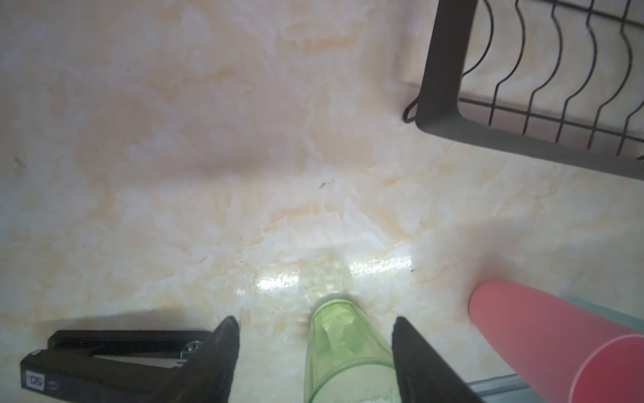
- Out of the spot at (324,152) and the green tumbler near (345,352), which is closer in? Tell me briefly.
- The green tumbler near (345,352), I think.
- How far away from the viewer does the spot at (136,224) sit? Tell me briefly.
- It's 209 mm away.
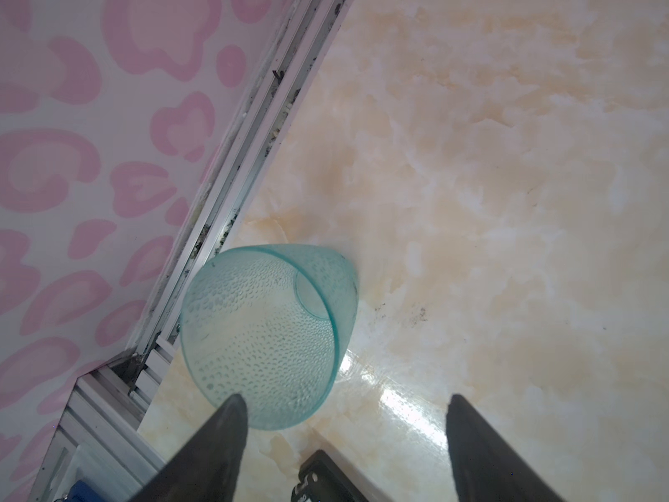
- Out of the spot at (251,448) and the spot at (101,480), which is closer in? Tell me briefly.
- The spot at (251,448), I think.
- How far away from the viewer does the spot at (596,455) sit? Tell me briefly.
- It's 194 mm away.
